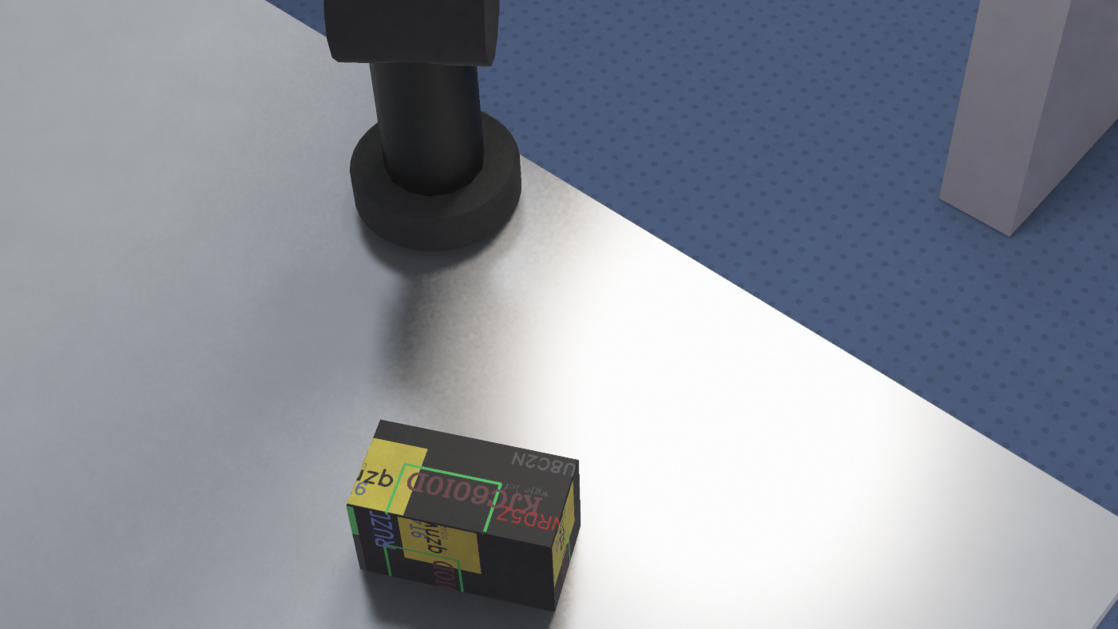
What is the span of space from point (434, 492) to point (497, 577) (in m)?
0.068

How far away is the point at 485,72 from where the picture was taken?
9.027 feet

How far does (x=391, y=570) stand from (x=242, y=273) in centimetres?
28.8

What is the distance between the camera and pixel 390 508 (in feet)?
3.520

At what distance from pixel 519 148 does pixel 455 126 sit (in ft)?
4.603

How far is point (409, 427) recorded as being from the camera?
1.111m

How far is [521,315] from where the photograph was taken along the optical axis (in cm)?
126.5

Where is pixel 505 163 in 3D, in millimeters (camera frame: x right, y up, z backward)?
(-40, 113, -1312)

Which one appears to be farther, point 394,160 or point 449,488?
point 394,160

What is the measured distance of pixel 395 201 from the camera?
1.290 m

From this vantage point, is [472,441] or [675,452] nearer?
[472,441]

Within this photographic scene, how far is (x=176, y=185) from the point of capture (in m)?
1.355

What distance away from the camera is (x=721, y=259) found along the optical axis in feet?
8.190

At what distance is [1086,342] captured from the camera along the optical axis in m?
2.386

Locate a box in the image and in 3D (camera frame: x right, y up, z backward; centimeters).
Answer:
(466, 514), at (-5.6, -12.2, -106.9)

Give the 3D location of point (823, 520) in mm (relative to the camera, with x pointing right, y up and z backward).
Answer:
(173, -134, -1150)

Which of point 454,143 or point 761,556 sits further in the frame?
point 454,143

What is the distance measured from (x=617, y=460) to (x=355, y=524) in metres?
0.192
